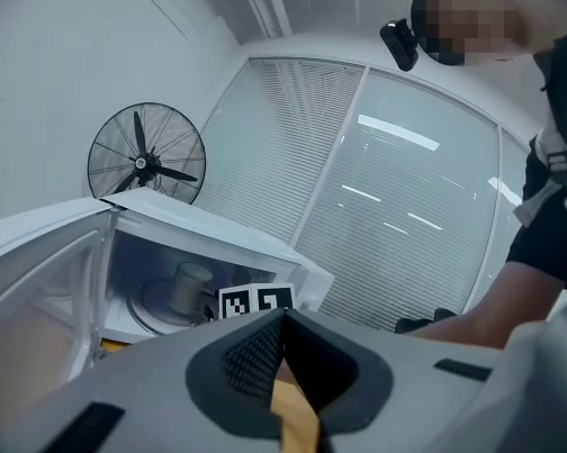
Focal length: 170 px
Along the camera's viewing axis, pixel (298, 188) is 971 millimeters out.
Comparing pixel (262, 189) with pixel (252, 262), the nearer to the camera is pixel (252, 262).
The image puts pixel (397, 186) at a depth of 817 millimeters.
